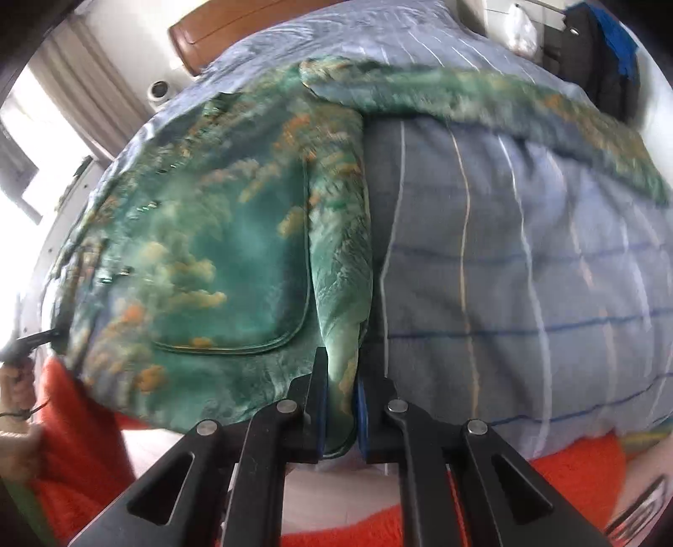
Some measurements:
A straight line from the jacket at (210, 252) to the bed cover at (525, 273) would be 21.0 centimetres long.
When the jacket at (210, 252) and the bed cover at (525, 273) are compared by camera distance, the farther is the jacket.
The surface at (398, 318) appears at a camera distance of 13.6 centimetres.
